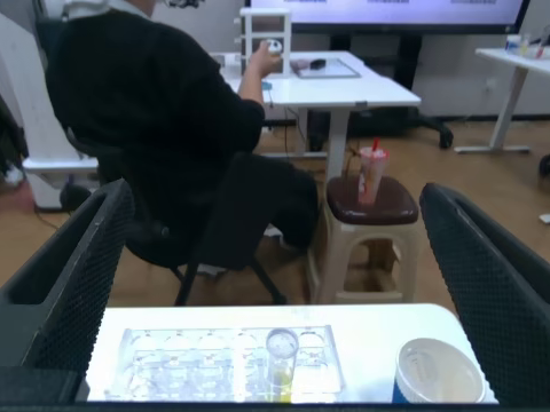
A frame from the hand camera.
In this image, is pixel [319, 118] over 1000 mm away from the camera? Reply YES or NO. YES
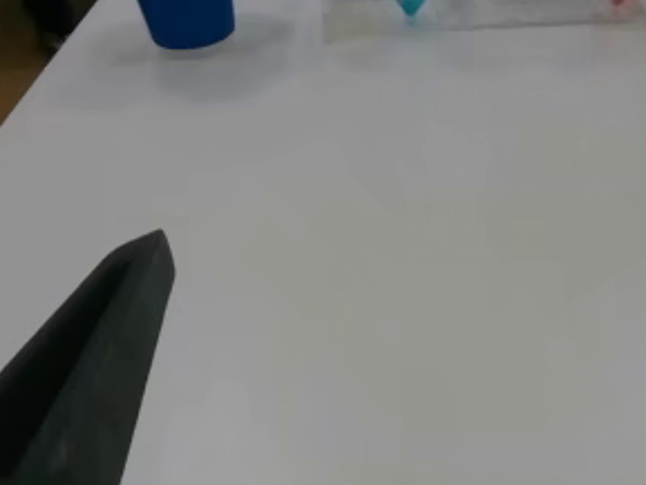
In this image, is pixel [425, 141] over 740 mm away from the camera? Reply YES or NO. NO
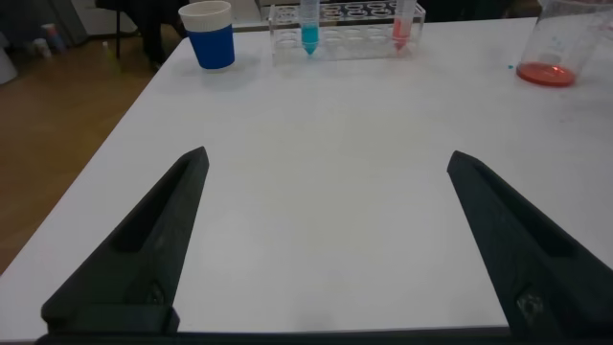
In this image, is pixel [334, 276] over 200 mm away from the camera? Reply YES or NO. YES
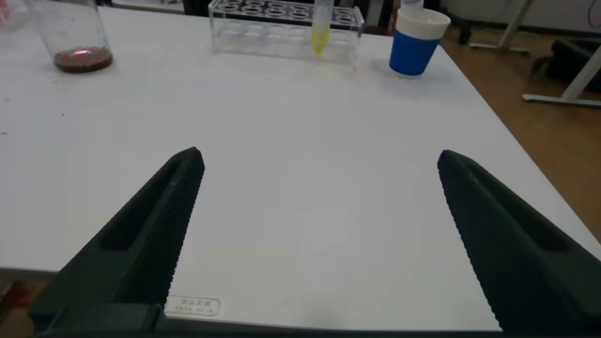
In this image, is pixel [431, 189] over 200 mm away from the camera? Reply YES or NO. YES
